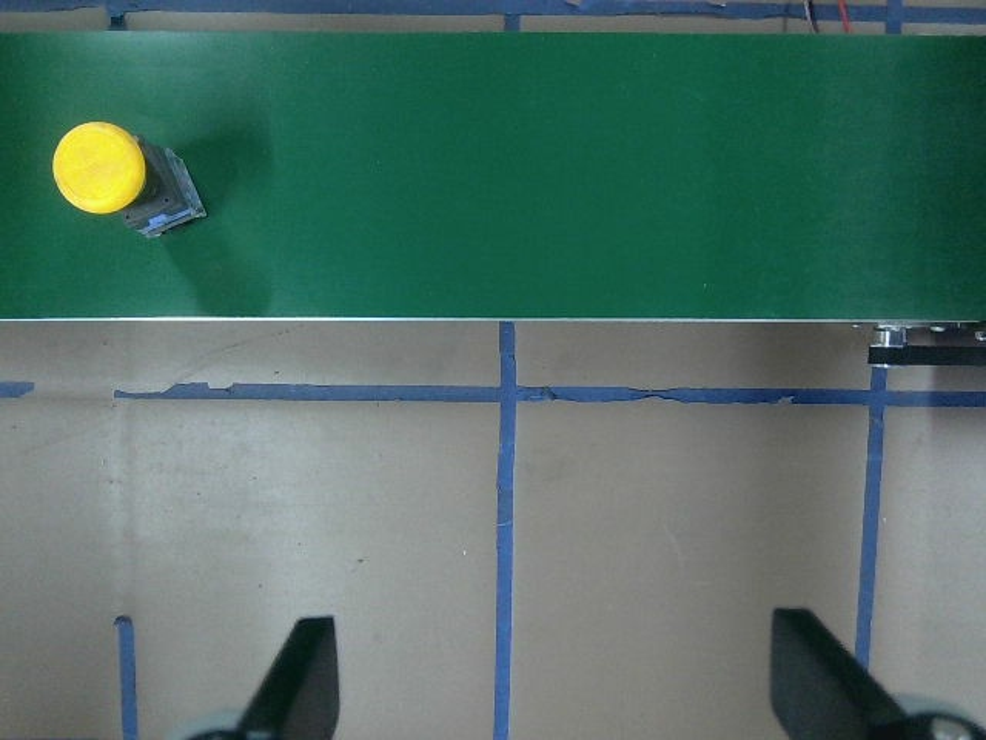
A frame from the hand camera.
**Question:** Tell me whether the yellow button is above or below the gripper axis in the wrist view, and how far. Answer in mm. Positive means up.
**Answer:** +127

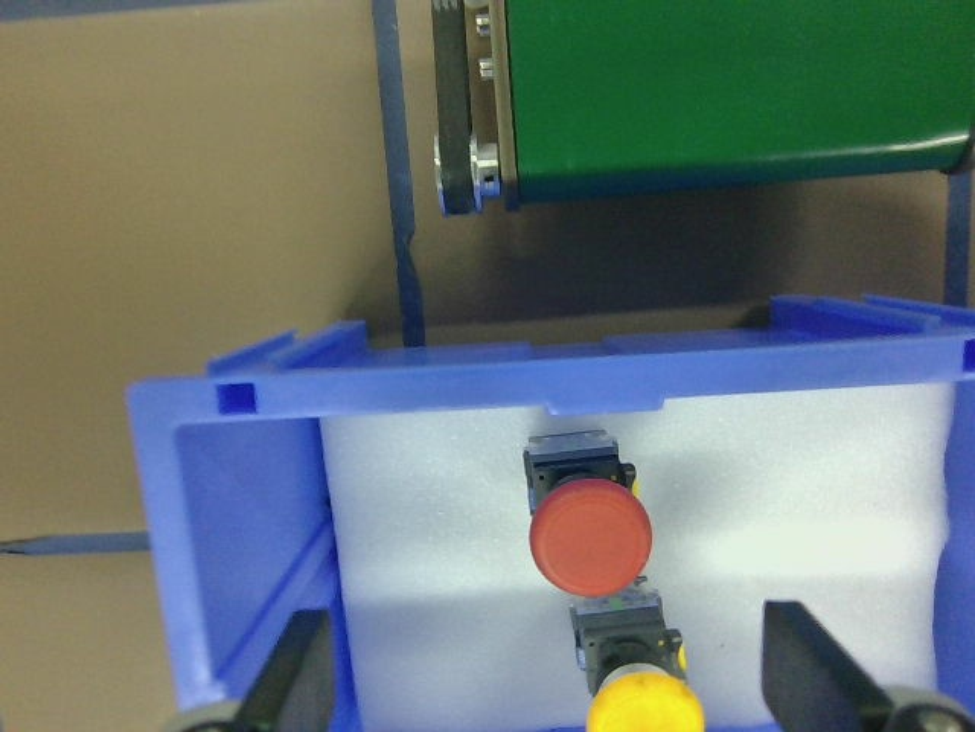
**Question:** Tell me whether the yellow button at (x=642, y=702) is above or below the gripper axis in the wrist view, and how far. Answer in mm. Positive means up.
**Answer:** -59

